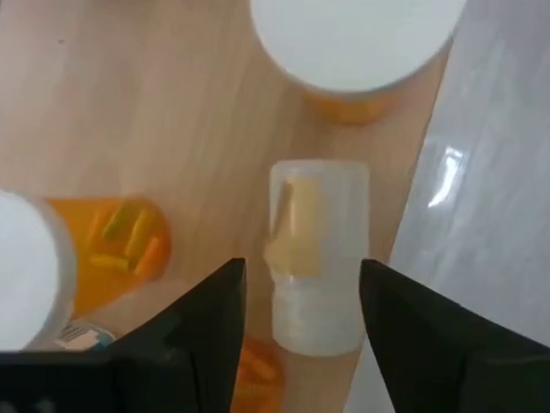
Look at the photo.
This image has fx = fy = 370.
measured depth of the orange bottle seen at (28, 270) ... 87 mm.
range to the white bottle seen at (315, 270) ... 130 mm.
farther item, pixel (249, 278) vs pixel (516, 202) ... Pixel (516, 202).
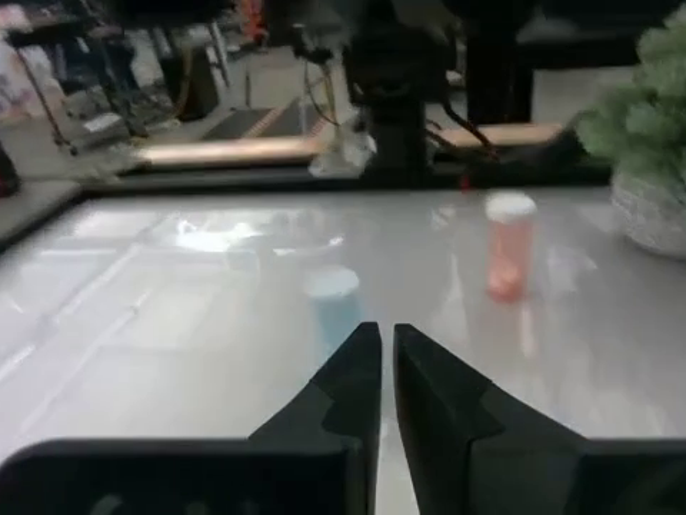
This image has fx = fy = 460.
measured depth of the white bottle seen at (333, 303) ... 219 mm.
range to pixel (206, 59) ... 4206 mm.
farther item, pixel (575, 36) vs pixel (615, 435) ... Pixel (575, 36).
